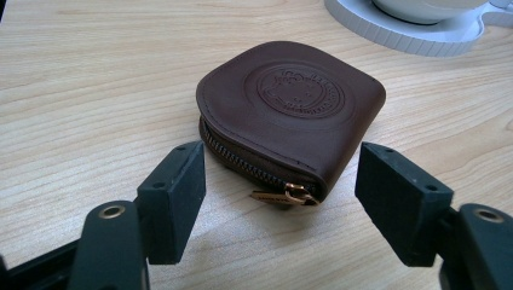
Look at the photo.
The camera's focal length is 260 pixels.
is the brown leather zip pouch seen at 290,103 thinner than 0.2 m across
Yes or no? yes
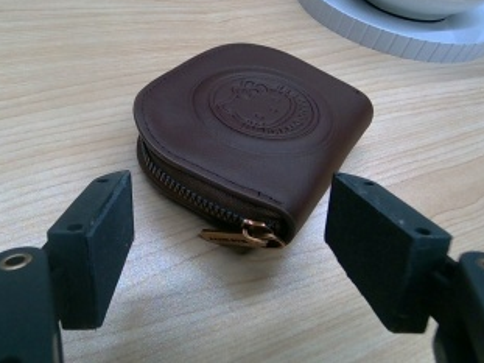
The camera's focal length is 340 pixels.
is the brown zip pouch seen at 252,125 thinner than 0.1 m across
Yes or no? yes
